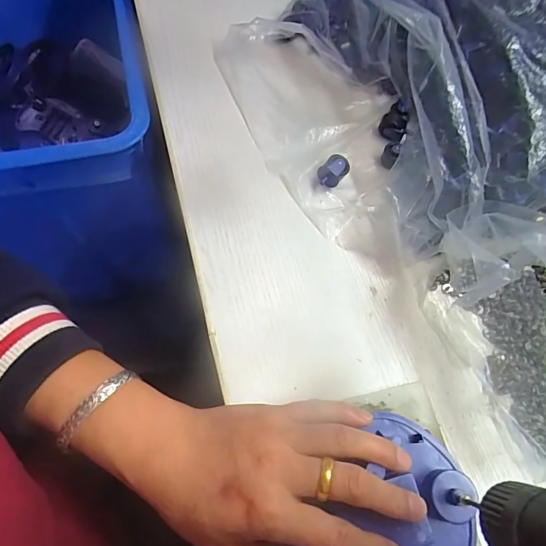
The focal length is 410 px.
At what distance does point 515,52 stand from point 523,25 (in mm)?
48

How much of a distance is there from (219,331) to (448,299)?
180 millimetres

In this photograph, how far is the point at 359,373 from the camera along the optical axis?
0.961ft

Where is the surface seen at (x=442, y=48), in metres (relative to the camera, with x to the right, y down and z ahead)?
(0.122, -0.161, 0.294)

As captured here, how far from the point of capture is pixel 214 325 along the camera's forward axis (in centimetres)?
29.9

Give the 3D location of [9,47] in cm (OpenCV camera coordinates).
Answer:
(-46.9, -40.1, 73.0)

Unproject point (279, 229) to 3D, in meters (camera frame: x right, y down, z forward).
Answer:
(0.005, -0.035, 0.332)

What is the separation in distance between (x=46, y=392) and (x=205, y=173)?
203 millimetres

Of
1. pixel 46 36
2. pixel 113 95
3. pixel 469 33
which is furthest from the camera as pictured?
pixel 113 95

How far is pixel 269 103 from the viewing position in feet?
1.25

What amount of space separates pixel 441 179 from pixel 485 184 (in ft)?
0.12

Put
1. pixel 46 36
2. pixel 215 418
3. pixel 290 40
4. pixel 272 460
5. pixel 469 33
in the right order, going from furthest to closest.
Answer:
pixel 46 36, pixel 290 40, pixel 469 33, pixel 215 418, pixel 272 460

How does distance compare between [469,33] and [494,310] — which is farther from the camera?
[469,33]

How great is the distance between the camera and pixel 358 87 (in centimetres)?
39.3

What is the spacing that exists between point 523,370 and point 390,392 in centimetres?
10.1

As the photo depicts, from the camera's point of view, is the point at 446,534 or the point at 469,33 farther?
the point at 469,33

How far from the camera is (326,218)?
1.104 feet

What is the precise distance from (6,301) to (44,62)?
734 mm

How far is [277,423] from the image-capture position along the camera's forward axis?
9.35 inches

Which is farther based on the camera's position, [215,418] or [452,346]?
[452,346]

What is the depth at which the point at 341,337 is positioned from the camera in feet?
0.99

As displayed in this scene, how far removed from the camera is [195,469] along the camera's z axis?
22.6cm

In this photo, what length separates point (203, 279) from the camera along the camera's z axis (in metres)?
0.31
